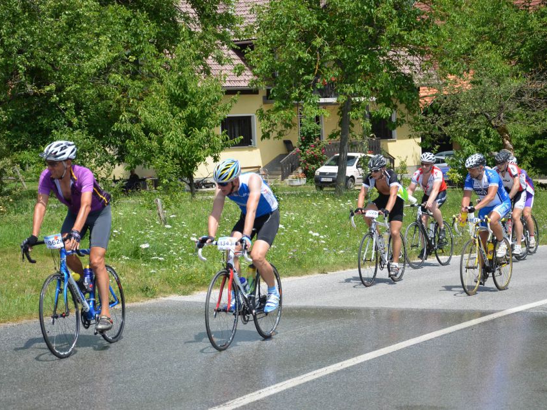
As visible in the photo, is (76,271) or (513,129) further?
(513,129)

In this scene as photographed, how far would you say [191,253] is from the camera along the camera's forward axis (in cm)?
2567

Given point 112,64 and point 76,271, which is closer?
point 76,271

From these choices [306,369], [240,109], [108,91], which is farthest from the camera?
[240,109]

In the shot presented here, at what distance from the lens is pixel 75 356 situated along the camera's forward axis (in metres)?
13.8

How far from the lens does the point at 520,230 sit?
2637 centimetres

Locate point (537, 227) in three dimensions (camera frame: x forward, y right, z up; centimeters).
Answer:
(2960, 523, -45)

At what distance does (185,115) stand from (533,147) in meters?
33.0

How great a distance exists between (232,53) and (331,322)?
201 ft

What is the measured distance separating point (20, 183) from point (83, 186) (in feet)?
142

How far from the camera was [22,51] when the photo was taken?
1539 inches

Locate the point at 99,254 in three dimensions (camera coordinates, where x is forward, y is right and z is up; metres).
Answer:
(14.06, -1.64, -0.46)

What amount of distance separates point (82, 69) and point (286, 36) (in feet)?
44.7

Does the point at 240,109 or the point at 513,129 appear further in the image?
the point at 240,109

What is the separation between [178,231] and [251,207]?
15.5 m

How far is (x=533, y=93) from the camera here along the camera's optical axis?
6474 centimetres

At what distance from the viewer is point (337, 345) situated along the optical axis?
1462 cm

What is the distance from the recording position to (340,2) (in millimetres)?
50560

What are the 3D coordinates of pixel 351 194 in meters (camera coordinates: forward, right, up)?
(56.21, 2.93, 0.40)

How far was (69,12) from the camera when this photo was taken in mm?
40101

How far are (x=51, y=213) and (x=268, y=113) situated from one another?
2162 centimetres

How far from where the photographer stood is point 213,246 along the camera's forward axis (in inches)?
1064

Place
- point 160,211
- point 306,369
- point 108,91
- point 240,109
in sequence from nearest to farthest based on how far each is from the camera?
1. point 306,369
2. point 160,211
3. point 108,91
4. point 240,109
